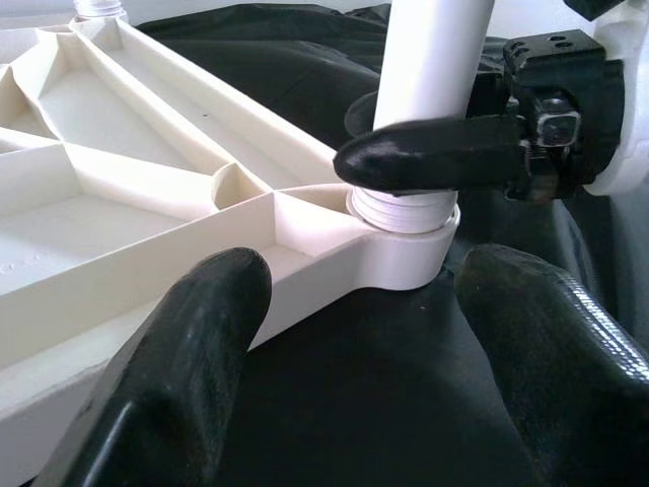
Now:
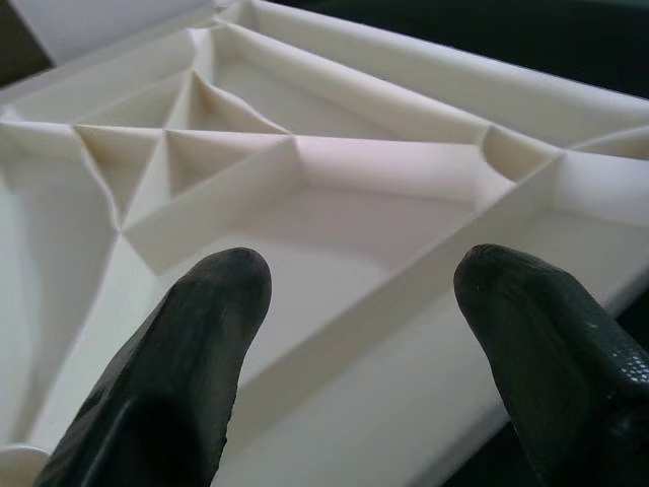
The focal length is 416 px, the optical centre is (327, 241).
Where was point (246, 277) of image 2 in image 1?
on the gripper
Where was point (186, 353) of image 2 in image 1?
on the gripper
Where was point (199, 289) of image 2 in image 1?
on the gripper
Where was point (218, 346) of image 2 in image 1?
on the gripper
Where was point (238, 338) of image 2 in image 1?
on the gripper
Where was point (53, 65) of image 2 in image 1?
out of view
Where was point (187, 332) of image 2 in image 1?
on the gripper
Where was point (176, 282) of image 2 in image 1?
on the gripper
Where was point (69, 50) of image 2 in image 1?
out of view
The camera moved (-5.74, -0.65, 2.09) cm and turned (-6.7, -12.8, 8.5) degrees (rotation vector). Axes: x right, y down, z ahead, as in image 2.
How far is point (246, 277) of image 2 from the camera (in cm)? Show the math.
Same point in image 1: it moves with the camera, so can't triangulate
Depth by eye ≈ 8.6 cm
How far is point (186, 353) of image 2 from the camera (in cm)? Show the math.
Same point in image 1: it moves with the camera, so can't triangulate
Depth by eye ≈ 5.9 cm
